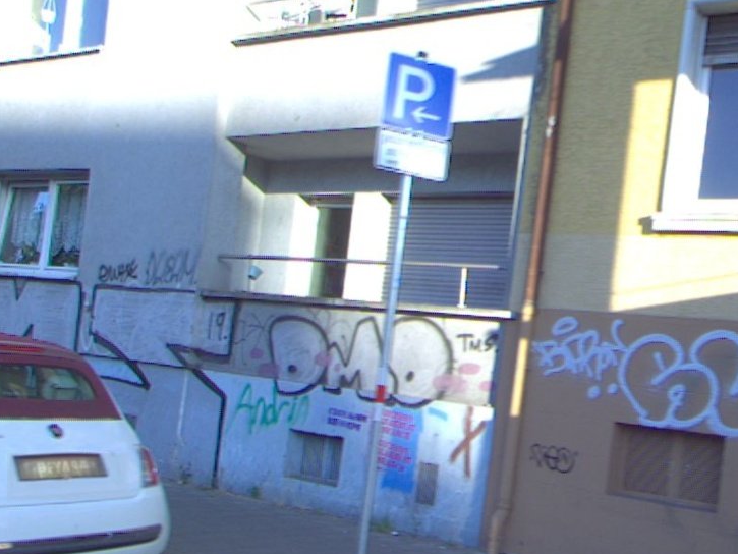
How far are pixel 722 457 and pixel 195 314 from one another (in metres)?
6.36

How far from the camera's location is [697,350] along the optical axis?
7.69 meters

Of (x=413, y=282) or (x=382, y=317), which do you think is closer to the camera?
(x=382, y=317)

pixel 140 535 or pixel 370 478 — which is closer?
pixel 140 535

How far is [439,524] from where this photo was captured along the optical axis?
9.14m

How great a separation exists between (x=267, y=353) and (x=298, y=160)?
2564mm

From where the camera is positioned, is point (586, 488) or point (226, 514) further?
point (226, 514)

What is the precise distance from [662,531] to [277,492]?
4.42 meters

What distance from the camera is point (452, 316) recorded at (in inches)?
369

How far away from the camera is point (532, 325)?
8.69m

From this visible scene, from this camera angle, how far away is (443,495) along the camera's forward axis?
360 inches

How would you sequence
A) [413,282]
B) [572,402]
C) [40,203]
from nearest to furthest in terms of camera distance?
[572,402]
[413,282]
[40,203]

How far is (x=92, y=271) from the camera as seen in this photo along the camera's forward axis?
519 inches

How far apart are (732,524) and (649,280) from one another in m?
2.05

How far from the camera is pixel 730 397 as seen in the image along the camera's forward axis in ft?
24.3

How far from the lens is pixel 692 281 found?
7.86m

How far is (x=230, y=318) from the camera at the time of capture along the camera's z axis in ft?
37.9

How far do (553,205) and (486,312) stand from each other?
212cm

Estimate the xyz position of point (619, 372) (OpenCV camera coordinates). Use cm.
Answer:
(206, 73, 810)

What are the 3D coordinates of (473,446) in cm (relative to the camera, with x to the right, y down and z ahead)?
(95, 147, 904)

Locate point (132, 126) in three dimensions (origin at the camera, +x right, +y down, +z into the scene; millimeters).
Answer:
(-2713, -1654, 12987)

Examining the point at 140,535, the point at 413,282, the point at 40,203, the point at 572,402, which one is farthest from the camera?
the point at 40,203

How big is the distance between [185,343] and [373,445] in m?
2.93
